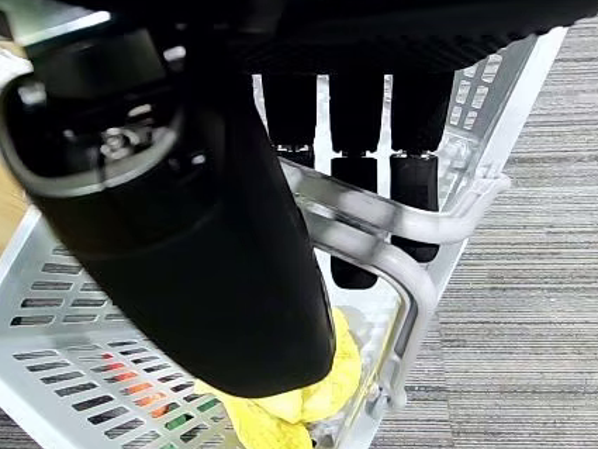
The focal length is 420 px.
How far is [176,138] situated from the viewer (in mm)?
50

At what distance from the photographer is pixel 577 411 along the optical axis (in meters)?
0.540

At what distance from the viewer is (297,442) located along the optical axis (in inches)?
12.79

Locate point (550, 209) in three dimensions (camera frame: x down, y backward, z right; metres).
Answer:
(-0.025, -0.656, 0.403)

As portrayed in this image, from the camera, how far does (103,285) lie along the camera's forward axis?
64mm

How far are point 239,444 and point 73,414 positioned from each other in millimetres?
118

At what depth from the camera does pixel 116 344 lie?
372mm

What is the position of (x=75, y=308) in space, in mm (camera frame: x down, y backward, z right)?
(67, -355, -178)

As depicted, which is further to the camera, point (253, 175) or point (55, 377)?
point (55, 377)

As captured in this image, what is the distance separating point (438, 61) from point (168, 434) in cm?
31.5

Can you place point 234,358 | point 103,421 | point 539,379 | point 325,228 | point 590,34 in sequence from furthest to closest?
point 590,34, point 539,379, point 103,421, point 325,228, point 234,358

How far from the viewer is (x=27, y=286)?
12.61 inches

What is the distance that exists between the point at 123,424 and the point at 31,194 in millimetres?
297

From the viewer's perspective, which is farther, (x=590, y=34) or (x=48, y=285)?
(x=590, y=34)

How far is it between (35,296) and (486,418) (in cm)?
52.9

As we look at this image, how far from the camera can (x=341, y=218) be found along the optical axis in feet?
0.337

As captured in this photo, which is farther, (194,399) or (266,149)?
(194,399)

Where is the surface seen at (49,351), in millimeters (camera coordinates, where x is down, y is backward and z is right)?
(95, -339, -188)

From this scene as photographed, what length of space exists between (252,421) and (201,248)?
30.3cm

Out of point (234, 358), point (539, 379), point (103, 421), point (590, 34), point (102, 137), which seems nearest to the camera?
point (102, 137)

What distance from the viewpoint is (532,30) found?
0.056 metres

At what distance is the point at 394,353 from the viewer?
17.1cm

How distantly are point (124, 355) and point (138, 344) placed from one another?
0.73 inches
